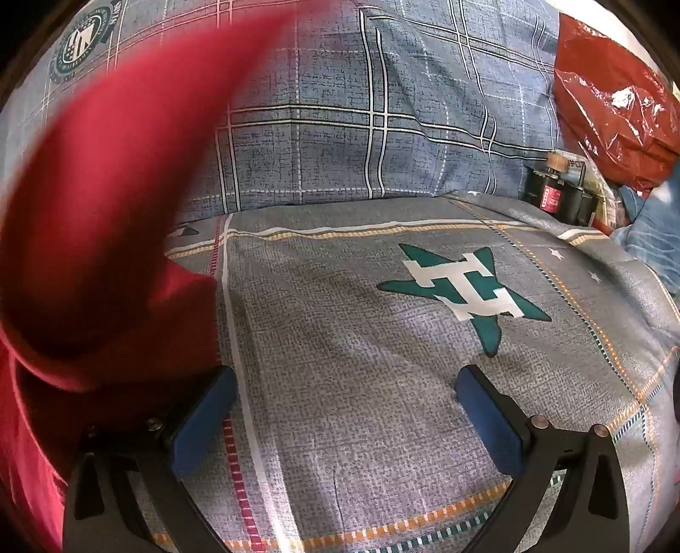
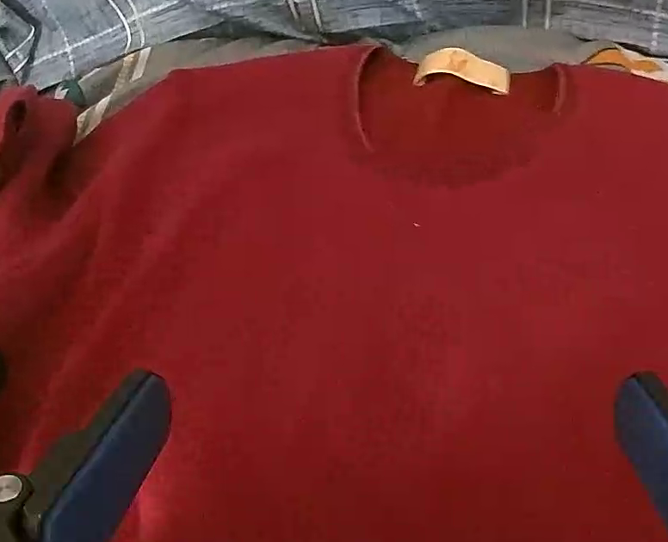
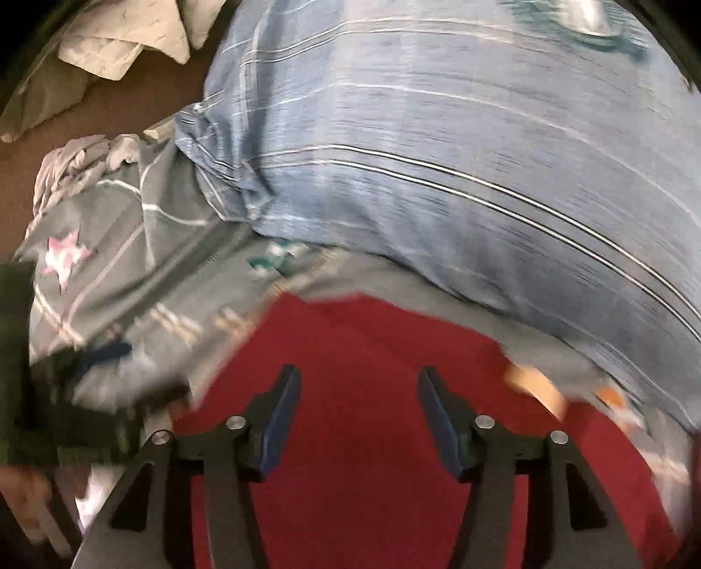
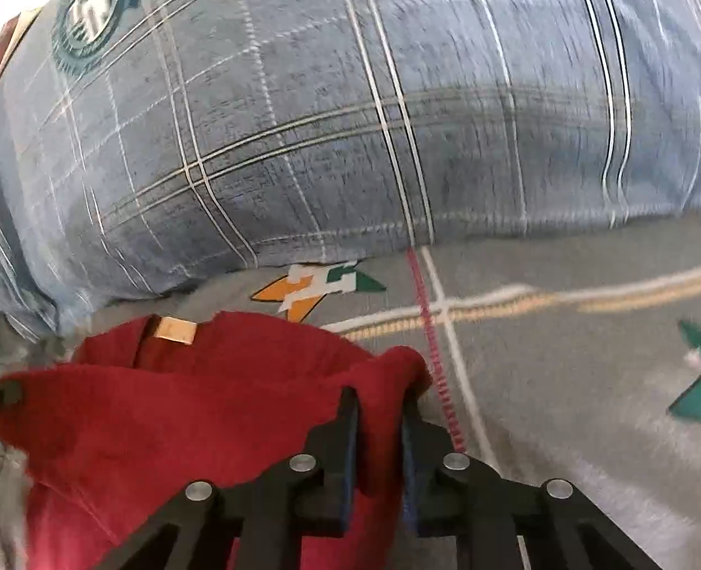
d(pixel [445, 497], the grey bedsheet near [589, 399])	9 centimeters.
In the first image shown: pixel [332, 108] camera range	18 centimeters.
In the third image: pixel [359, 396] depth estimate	15 centimeters.
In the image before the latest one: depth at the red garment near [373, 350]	18 centimeters.
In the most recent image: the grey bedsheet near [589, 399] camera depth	11 centimeters.
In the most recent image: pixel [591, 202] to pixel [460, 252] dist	11 centimeters.
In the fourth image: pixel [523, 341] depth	15 centimeters.
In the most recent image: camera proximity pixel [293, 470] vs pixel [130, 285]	Pixel [293, 470].
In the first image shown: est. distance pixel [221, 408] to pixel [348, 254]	12 centimeters.
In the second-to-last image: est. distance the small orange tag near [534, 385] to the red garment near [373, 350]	12 centimeters.
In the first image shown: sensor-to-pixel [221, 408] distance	8 centimeters.
